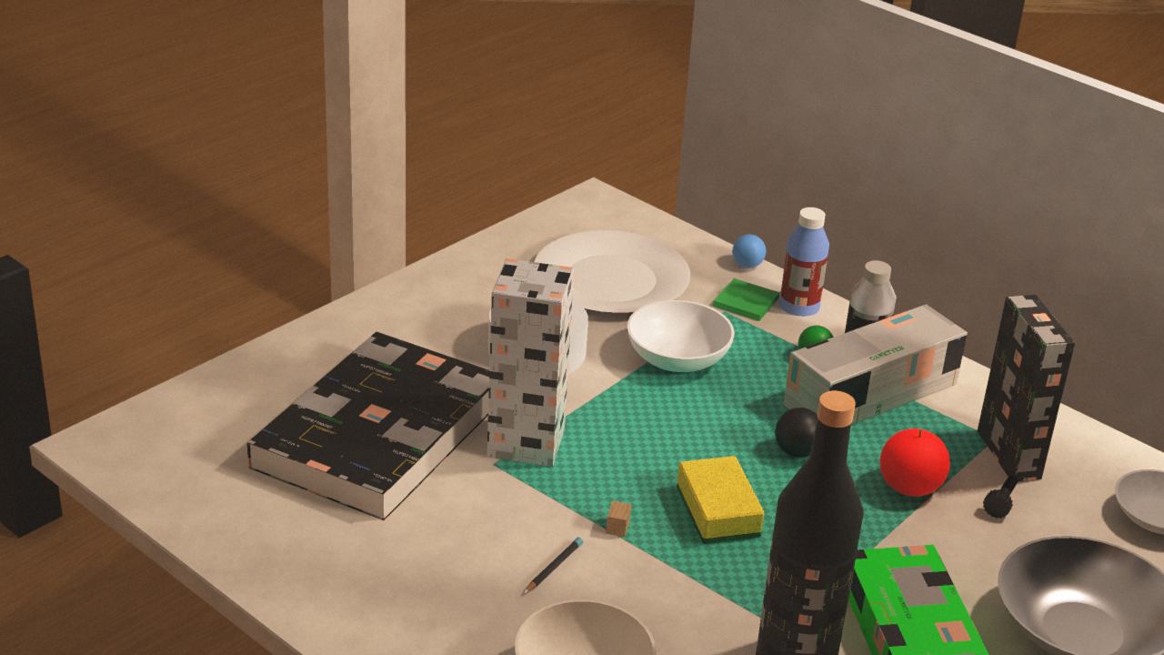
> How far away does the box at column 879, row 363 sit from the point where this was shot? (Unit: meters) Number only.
1.97
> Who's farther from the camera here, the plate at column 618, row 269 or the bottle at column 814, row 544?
plate
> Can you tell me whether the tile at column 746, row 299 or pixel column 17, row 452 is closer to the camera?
tile at column 746, row 299
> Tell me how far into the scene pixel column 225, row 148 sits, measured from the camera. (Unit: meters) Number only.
4.20
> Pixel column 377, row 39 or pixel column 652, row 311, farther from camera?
pixel column 377, row 39
